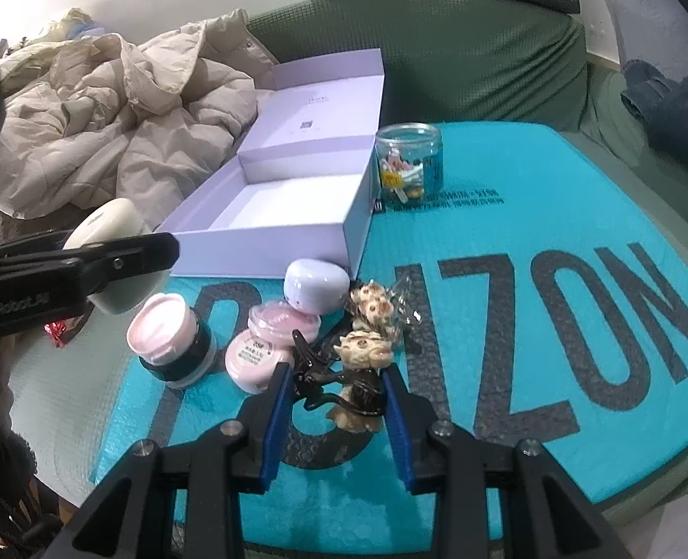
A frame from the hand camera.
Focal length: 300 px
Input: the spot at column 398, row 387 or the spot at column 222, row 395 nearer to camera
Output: the spot at column 398, row 387
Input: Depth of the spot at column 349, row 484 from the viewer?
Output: around 14.4 centimetres
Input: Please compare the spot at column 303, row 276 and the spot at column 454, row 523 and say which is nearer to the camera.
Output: the spot at column 454, row 523
